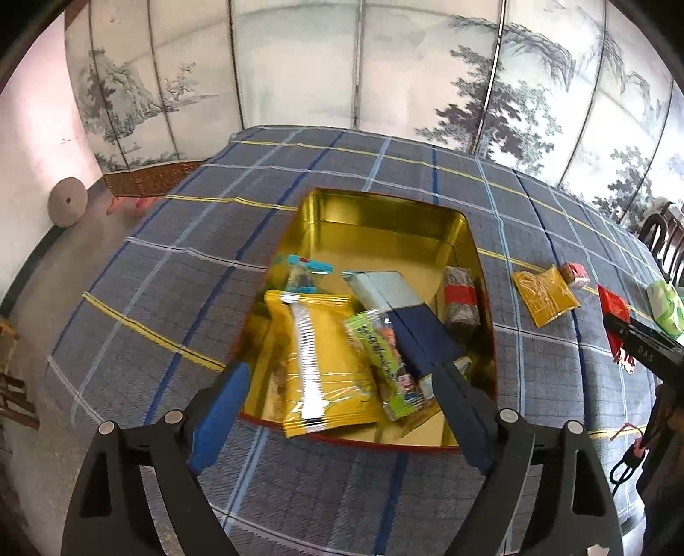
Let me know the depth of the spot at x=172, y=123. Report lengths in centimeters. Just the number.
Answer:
95.9
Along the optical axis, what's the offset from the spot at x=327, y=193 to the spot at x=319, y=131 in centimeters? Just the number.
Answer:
25.0
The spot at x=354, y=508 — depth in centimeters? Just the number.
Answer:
13.6
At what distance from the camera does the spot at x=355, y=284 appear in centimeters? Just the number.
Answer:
22.0
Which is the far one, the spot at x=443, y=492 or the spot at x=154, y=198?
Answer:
spot at x=154, y=198
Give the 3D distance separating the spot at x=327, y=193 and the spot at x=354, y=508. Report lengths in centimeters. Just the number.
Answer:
29.2
